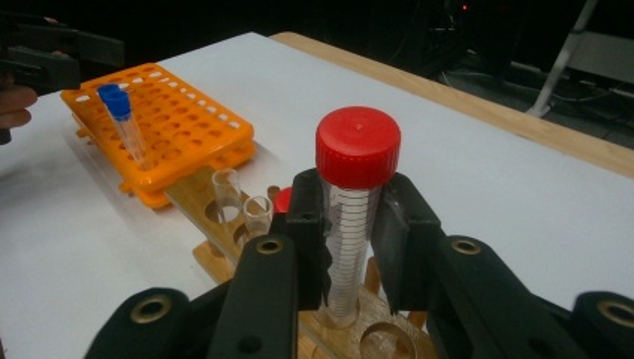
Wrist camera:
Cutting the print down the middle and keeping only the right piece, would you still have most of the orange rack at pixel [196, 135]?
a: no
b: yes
a: no
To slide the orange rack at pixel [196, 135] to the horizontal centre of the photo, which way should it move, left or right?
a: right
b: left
a: right
